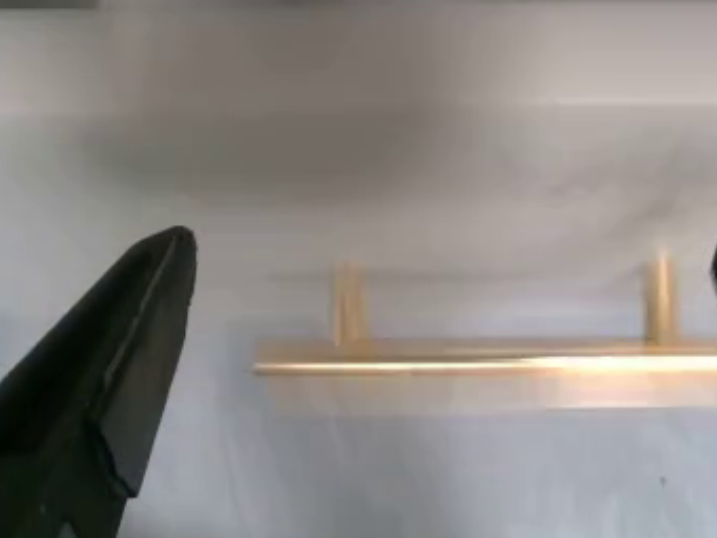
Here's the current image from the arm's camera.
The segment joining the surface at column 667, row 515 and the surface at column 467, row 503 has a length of 7 inches.
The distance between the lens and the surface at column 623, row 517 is 22 inches.
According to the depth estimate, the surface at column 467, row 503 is 23 inches from the camera.
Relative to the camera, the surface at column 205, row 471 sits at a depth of 24 inches.
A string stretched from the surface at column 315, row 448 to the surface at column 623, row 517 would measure 11 inches.
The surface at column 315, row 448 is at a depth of 23 inches.
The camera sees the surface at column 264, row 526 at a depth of 23 inches.
